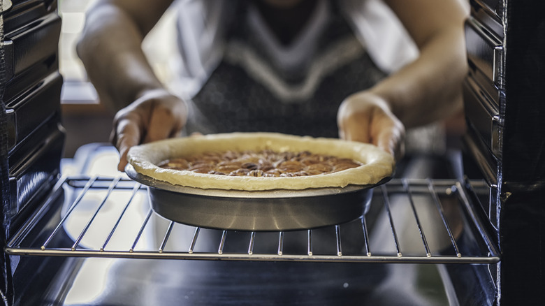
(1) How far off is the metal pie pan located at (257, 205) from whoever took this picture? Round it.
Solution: 68 cm.
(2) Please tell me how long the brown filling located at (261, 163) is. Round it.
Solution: 20 cm.
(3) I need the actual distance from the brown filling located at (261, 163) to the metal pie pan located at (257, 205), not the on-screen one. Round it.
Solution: 14 cm.
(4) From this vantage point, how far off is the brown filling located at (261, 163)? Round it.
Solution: 82 cm.
